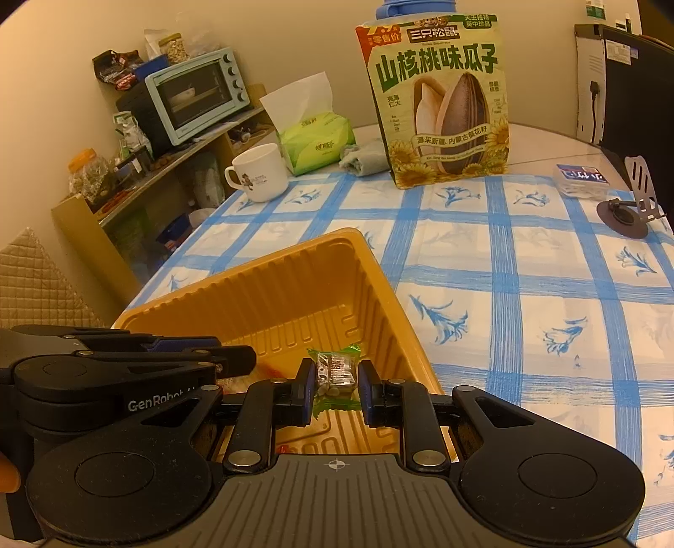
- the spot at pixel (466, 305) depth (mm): 270
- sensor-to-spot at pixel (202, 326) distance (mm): 297
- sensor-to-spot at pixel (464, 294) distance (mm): 280
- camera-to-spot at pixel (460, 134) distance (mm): 375
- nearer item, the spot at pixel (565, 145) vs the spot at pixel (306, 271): spot at pixel (306, 271)
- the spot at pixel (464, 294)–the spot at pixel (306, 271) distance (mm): 149
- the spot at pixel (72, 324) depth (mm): 723
